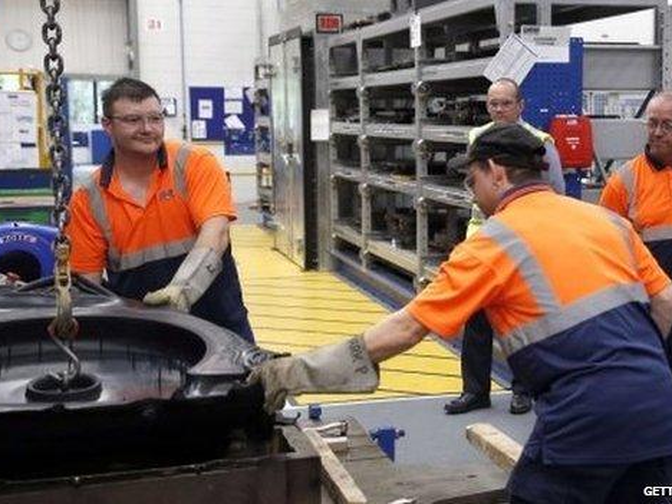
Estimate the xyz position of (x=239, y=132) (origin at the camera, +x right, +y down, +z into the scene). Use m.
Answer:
(-1.70, -2.09, 16.40)

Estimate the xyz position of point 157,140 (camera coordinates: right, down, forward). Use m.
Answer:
(-0.59, -0.37, 3.08)

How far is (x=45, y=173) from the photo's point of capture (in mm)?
7581

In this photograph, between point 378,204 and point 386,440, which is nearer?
point 386,440

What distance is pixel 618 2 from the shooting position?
229 inches

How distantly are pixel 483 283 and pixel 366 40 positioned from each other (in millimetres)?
6222

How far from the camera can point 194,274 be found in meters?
2.82

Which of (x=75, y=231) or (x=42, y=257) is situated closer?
(x=75, y=231)

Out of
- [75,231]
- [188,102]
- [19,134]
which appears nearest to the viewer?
[75,231]

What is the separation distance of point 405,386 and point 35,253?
229cm

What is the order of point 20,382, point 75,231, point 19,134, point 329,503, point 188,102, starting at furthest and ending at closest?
point 188,102
point 19,134
point 75,231
point 329,503
point 20,382

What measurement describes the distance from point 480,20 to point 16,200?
3.45m

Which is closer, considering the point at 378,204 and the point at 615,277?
the point at 615,277

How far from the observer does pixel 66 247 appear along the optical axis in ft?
7.04

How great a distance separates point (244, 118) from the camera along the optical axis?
54.8 ft

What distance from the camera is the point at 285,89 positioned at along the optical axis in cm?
976

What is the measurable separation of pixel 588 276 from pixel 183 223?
4.96 feet

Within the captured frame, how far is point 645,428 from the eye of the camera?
222cm

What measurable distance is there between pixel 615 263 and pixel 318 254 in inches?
296

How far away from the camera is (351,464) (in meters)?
2.97

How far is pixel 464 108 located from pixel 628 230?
421cm

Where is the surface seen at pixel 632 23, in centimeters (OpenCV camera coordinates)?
(439, -338, 1409)

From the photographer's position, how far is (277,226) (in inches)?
427
